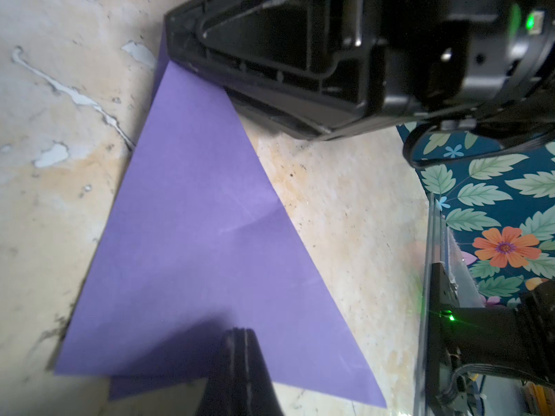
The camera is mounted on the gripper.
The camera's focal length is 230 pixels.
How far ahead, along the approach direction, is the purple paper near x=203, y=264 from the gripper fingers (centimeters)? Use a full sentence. Along where the gripper points, the separation between its tips and the purple paper near x=203, y=264 is 1.5 centimeters.
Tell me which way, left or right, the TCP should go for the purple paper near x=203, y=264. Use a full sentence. From the hand's current position, the purple paper near x=203, y=264 is to the left.
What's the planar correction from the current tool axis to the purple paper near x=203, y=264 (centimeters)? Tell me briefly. Move the gripper 1.7 centimeters left and 2.4 centimeters up.
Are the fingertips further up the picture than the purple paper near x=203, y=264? No.
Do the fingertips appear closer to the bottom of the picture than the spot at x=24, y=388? No.
